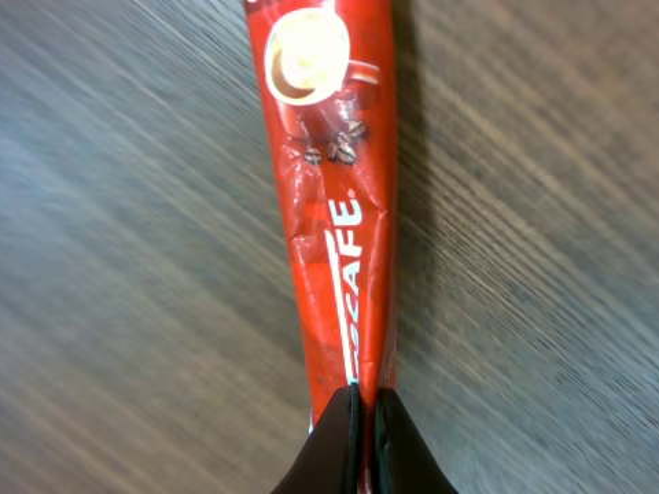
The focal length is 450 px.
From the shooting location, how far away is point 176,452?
13.5cm

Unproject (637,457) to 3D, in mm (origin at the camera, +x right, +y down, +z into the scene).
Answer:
(77, 53, 104)

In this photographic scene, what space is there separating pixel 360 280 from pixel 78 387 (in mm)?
100

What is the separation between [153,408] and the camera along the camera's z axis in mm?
132

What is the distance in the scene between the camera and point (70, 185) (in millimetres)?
119

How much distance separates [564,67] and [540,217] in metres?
0.031

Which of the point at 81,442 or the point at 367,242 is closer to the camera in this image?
the point at 367,242

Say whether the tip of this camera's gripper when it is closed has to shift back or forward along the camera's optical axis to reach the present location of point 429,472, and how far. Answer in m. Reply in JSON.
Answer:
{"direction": "back", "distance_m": 0.035}

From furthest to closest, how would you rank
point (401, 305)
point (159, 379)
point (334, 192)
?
point (159, 379) → point (401, 305) → point (334, 192)

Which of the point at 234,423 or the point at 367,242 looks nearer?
the point at 367,242

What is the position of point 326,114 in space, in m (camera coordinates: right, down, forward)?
(0.000, -0.024, 0.081)

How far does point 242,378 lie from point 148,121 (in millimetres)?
70

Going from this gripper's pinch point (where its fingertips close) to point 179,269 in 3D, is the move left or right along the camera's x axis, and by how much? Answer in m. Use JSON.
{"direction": "left", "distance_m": 0.046}

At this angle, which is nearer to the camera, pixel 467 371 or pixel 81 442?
pixel 467 371

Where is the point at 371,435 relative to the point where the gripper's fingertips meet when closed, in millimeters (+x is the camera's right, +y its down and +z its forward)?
(0, 1, -12)

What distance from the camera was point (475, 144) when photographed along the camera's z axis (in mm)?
94

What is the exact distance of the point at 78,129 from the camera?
11.4cm

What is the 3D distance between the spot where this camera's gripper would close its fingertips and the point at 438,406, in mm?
28

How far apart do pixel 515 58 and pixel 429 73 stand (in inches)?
0.70

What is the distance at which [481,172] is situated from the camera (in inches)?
3.75

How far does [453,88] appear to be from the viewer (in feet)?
0.302

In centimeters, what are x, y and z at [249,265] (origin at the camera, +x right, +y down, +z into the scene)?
(-2.0, 0.5, 11.3)

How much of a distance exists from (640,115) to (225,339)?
0.110 meters

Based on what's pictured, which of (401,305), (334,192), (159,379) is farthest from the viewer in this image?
(159,379)

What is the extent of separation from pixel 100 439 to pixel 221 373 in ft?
0.160

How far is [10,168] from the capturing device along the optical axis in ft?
0.398

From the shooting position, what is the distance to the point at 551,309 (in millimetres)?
99
